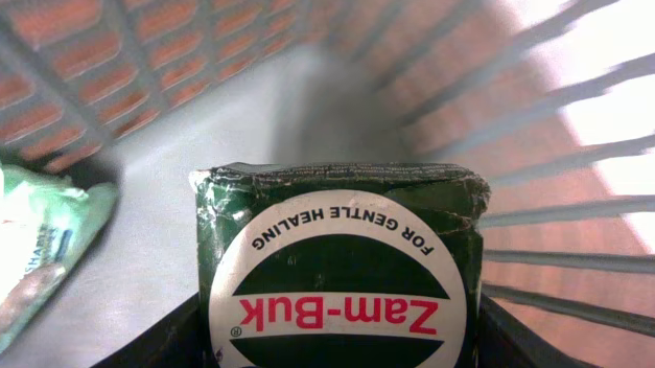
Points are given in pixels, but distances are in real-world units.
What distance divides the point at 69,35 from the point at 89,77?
0.03 metres

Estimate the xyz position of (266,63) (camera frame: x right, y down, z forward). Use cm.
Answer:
(-4.6, -9.2, 25.8)

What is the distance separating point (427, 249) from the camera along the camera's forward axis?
67mm

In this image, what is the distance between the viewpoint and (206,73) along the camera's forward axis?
0.21 m

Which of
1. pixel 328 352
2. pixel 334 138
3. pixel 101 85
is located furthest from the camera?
pixel 334 138

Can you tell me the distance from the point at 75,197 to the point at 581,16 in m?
0.27

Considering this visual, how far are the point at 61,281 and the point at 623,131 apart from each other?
1.053 ft

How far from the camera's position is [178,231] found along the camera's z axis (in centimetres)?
22.4

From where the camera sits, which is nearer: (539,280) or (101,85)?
(101,85)

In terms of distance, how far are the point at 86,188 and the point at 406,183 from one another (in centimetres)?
20.8

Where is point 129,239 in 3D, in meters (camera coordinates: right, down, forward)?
(-0.125, 0.035, 0.214)

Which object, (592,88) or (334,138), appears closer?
(592,88)

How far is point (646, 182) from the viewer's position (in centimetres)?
17.1

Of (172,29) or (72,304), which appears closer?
(172,29)

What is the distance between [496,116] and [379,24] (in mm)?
104

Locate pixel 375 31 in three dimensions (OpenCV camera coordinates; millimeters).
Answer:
(35, -112, 249)

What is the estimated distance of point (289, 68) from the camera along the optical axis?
10.71 inches

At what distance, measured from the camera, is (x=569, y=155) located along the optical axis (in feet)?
0.65

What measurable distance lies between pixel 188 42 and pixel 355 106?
0.15 m

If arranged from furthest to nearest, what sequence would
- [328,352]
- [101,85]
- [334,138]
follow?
[334,138] → [101,85] → [328,352]

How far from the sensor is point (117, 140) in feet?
0.67

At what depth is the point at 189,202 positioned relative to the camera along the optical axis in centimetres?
22.9

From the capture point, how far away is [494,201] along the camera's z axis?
0.25m
